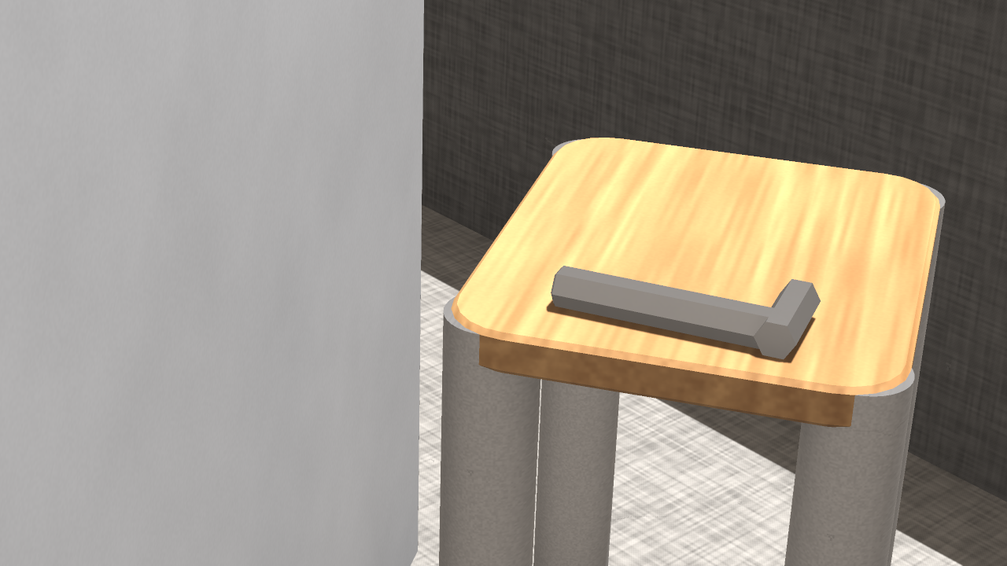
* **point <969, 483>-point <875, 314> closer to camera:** point <875, 314>
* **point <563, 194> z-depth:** 37 centimetres
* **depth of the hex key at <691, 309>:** 32 centimetres
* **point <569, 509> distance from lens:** 42 centimetres
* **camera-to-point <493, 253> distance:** 35 centimetres
